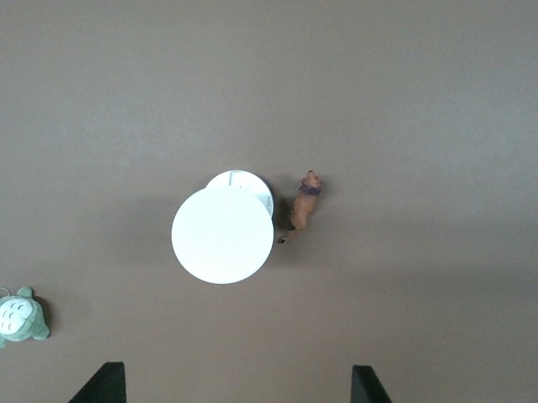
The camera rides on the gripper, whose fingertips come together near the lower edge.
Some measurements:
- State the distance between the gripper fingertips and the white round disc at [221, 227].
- 11.3 in
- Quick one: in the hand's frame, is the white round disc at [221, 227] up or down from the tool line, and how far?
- up 2.1 in
